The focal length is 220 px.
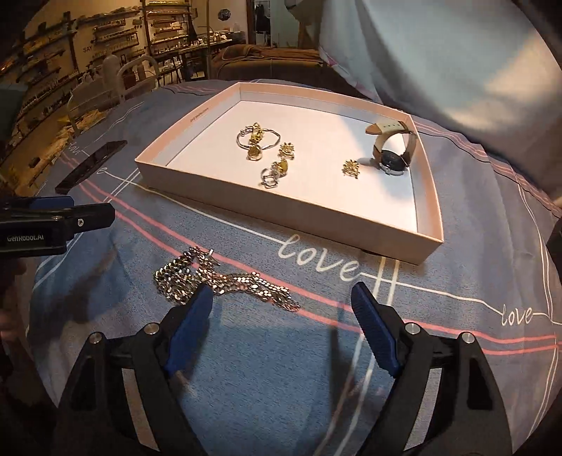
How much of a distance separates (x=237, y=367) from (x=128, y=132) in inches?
18.18

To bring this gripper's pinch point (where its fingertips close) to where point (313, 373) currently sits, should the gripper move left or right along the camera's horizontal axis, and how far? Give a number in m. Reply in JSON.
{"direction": "right", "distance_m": 0.020}

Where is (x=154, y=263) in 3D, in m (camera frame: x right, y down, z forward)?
(-0.106, 0.031, 0.158)

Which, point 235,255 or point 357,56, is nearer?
point 235,255

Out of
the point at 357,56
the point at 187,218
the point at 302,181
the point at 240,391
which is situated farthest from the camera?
the point at 357,56

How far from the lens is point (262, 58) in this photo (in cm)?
90.0

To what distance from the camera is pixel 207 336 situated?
0.13m

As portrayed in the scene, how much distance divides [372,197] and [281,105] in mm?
236

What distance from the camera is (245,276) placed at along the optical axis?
0.507 feet

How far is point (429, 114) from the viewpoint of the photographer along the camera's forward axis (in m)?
0.33

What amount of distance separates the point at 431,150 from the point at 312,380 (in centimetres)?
33.6

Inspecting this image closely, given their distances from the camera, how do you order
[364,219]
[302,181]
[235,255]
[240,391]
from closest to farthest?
[240,391] < [364,219] < [235,255] < [302,181]

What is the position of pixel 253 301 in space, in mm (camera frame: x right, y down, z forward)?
(-19, 52, 144)

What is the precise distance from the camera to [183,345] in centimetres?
7.4

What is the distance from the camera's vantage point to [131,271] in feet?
0.49

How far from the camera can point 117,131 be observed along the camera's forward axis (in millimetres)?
344

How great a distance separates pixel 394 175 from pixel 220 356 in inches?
9.78

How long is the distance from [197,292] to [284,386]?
0.08 m

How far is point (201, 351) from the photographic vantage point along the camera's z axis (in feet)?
0.39

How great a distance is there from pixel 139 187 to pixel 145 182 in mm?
18

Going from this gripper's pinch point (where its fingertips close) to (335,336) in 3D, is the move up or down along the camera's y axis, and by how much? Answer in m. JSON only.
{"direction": "down", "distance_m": 0.039}

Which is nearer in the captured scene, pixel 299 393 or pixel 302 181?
pixel 299 393

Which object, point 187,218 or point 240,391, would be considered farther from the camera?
point 187,218

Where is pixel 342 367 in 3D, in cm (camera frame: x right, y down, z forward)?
(4.1, 9.3, 11.7)

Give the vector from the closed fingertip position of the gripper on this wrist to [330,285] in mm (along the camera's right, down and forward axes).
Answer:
(36, 7, 25)

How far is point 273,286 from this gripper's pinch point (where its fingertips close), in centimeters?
2.4

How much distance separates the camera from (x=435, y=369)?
0.10 m
